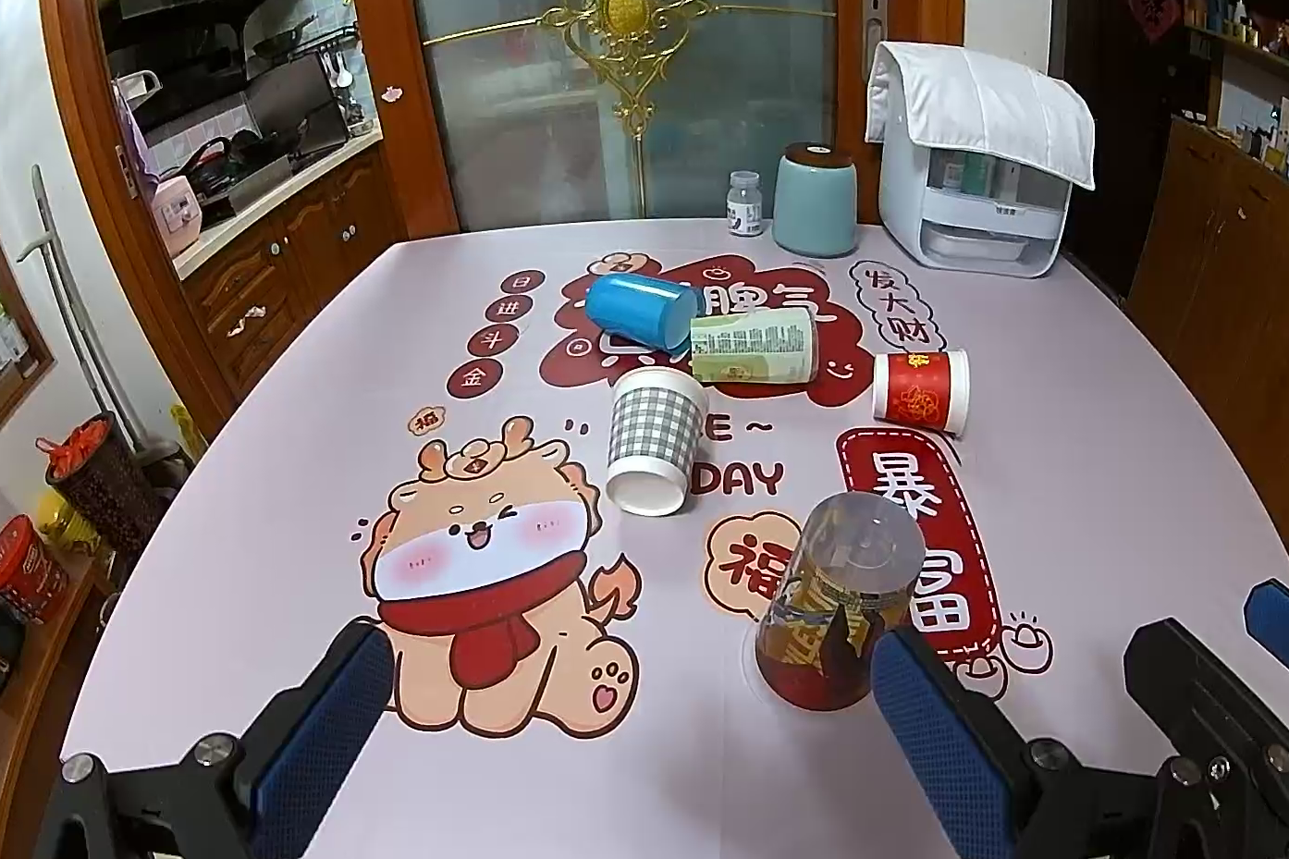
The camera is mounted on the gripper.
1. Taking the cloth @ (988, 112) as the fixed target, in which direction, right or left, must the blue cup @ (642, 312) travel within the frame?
right
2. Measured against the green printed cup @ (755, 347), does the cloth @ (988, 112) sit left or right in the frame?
right
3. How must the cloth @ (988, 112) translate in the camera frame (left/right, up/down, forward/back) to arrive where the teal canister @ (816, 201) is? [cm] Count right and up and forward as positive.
[-18.9, -8.7, 15.3]
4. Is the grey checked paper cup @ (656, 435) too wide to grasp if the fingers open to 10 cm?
No.
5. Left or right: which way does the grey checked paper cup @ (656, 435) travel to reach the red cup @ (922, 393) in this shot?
right
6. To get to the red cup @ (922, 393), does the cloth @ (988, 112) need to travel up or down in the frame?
down
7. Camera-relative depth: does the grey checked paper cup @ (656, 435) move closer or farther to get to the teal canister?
farther
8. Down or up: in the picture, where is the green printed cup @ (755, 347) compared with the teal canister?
down
